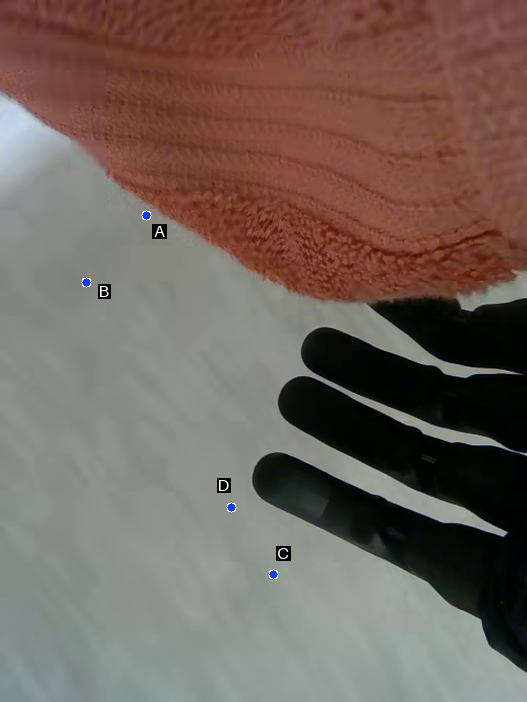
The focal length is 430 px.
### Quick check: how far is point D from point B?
13.7 in

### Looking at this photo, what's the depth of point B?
22.2 in

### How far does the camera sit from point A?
22.6 in

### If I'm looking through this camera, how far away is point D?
21.9 in

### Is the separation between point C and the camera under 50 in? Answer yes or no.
yes

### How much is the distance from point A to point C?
19.6 in

